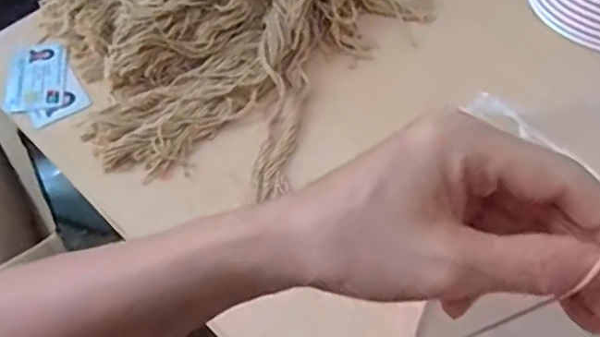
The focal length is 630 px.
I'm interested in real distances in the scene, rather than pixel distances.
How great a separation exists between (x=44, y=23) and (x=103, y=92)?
13.4 cm

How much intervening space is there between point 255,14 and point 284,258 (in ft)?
1.28

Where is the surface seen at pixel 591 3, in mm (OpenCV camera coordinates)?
(273, -157, 619)

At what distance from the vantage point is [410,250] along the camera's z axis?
23.6 centimetres

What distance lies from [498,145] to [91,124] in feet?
1.32

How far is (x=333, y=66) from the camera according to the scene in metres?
0.60

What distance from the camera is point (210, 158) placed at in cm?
53.3

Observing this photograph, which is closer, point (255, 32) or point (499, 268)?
point (499, 268)

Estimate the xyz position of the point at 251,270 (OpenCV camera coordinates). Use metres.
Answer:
(-0.020, 0.042, 0.264)

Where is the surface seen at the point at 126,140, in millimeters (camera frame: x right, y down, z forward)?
(-149, -24, 528)

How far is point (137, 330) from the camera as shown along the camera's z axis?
0.28 metres

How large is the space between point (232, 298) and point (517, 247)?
0.12 metres

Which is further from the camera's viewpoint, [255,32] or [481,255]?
[255,32]

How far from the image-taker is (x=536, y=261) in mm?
241

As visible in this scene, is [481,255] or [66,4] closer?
[481,255]

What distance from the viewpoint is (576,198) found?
0.25 m

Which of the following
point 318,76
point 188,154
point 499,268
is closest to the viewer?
point 499,268

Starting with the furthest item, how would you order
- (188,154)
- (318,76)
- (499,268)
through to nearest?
(318,76) → (188,154) → (499,268)

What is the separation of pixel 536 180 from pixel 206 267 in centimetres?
13.3

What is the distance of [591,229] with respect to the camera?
24.9cm

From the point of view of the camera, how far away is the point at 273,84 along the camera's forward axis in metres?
0.56

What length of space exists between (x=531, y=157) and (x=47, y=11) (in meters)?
0.55

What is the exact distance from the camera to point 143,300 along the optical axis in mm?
273
